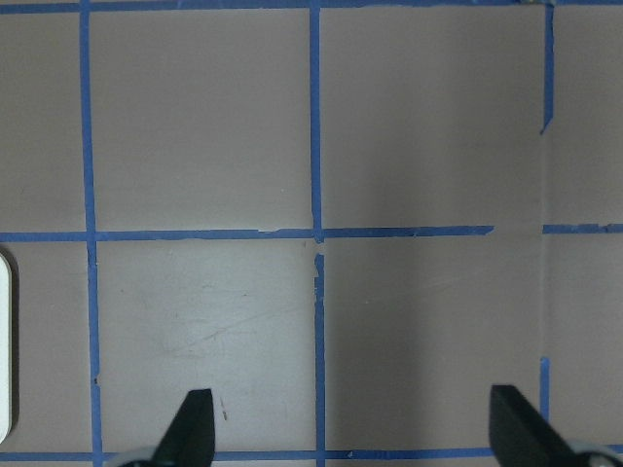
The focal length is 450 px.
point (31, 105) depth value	47.1 centimeters.
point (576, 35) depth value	46.7 centimeters.
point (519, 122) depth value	47.1 centimeters.
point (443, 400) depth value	48.4 centimeters.
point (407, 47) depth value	46.8 centimeters.
